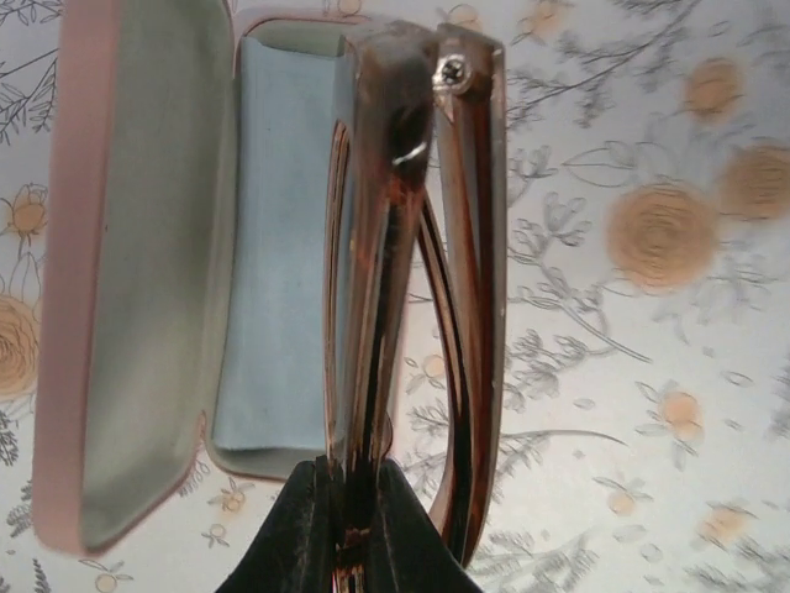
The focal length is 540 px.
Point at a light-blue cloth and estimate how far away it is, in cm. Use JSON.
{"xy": [270, 392], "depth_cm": 20.7}
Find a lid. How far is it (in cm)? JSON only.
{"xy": [143, 185], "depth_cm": 14.2}
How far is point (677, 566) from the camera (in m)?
0.205
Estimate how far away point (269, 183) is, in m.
0.201
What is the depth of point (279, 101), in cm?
19.7
